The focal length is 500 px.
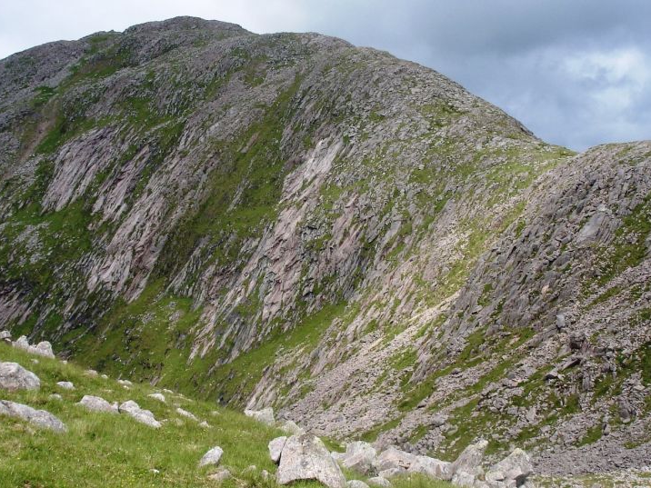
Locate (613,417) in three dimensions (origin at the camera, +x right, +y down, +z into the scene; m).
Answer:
(14.42, 8.70, 25.01)

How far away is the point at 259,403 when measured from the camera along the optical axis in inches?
2081

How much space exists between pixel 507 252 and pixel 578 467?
67.2 ft

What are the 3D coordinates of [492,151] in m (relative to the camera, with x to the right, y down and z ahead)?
(21.51, -11.96, 64.34)

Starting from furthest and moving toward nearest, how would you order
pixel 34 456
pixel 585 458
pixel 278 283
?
pixel 278 283 → pixel 585 458 → pixel 34 456

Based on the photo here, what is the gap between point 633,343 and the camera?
27.5 meters

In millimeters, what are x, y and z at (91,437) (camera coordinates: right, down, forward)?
(-5915, 4892, 12628)

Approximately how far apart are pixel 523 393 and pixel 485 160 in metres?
38.8

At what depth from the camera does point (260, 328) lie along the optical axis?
64.7m

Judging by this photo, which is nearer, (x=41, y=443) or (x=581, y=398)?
(x=41, y=443)

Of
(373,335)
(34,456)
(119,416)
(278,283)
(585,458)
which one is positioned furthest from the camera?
(278,283)

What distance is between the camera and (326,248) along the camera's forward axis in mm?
66562

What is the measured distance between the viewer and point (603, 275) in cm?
3275

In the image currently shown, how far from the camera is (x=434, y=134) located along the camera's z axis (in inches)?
2885

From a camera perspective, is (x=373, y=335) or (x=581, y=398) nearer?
(x=581, y=398)

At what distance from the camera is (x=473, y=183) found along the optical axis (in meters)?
59.2

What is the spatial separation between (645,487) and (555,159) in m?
42.5

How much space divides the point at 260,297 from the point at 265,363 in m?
12.4

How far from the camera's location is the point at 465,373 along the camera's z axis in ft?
112

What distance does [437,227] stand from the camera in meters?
56.7

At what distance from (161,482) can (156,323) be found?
72.8 metres

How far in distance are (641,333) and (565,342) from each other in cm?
416

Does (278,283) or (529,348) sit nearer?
(529,348)
